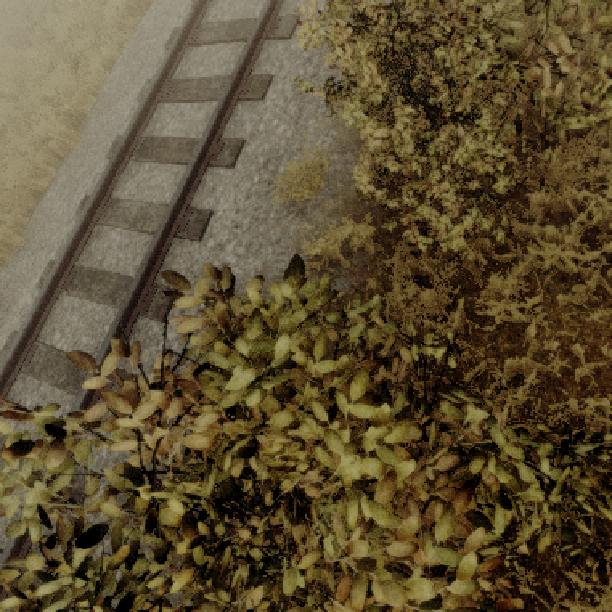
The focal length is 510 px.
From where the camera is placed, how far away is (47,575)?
3.07m

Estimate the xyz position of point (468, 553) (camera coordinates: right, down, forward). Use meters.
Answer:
(0.80, 1.19, 2.51)

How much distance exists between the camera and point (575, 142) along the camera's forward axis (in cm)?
465

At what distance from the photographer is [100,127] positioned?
342 inches

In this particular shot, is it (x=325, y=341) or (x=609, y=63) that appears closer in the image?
(x=325, y=341)

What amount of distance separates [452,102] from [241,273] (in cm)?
324

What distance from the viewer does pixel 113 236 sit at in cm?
726

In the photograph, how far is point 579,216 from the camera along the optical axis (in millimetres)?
4691

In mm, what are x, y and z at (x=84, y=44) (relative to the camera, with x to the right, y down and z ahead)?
(-4436, -5368, 10764)

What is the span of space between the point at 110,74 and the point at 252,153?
4.45m

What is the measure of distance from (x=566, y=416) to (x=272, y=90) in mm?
5288

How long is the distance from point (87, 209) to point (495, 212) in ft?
17.7

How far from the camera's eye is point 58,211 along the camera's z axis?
8384 mm

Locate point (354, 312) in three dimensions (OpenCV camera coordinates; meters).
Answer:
(0.36, 0.04, 3.63)

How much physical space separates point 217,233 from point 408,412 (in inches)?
121

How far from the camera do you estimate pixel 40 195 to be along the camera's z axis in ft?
32.1

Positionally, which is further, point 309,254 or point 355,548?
point 309,254

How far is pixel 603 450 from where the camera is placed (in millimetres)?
3527

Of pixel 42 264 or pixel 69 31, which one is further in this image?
pixel 69 31

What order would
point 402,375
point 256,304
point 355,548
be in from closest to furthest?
point 355,548 → point 256,304 → point 402,375

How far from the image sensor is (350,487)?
258 centimetres

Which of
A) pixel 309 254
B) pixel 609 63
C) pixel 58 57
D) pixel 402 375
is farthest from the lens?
pixel 58 57

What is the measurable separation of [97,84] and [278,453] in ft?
30.1
